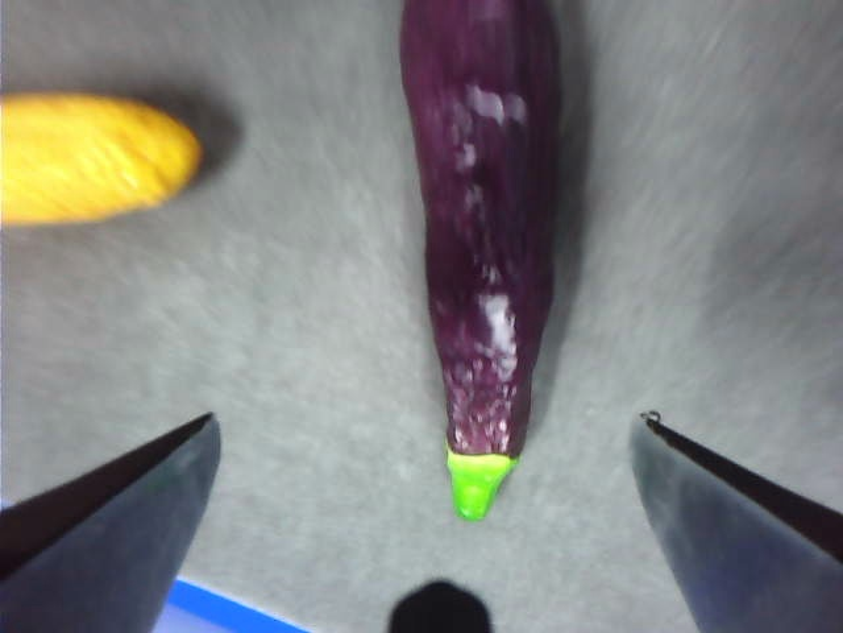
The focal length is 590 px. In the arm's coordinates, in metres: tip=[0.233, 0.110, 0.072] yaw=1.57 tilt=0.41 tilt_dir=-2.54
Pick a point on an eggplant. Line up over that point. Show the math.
Eggplant: at (481, 79)
Spot straight below the gripper: (461, 400)
Gap right in the picture ≈ 0.007 m
Gap up in the picture ≈ 0.085 m
Picture right, in the arm's axes = (cos(yaw), sin(yaw)) = (cos(1.57), sin(1.57)) = (0.001, 1.000)
Picture up, in the arm's axes = (-sin(yaw), cos(yaw)) = (-1.000, 0.001)
Move = gap right * picture right + gap up * picture up = 0.007 * (0.001, 1.000) + 0.085 * (-1.000, 0.001) = (-0.085, 0.007) m
Goal = tip + move = (0.233, 0.110) + (-0.085, 0.007) = (0.148, 0.117) m
Distance to move = sqrt((-0.085)^2 + 0.007^2) = 0.085 m
Lined up already (within 0.02 m)? 0.085 >= 0.02, so no
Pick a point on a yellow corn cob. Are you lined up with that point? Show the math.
Yellow corn cob: at (86, 157)
Spot straight below the gripper: (461, 400)
Gap right in the picture ≈ -0.116 m
Gap up in the picture ≈ 0.070 m
Picture right, in the arm's axes = (cos(yaw), sin(yaw)) = (cos(1.57), sin(1.57)) = (0.001, 1.000)
Picture up, in the arm's axes = (-sin(yaw), cos(yaw)) = (-1.000, 0.001)
Move = gap right * picture right + gap up * picture up = -0.116 * (0.001, 1.000) + 0.070 * (-1.000, 0.001) = (-0.070, -0.116) m
Goal = tip + move = (0.233, 0.110) + (-0.070, -0.116) = (0.163, -0.006) m
Distance to move = sqrt((-0.070)^2 + (-0.116)^2) = 0.135 m
Lined up (within 0.02 m)? 0.135 >= 0.02, so no
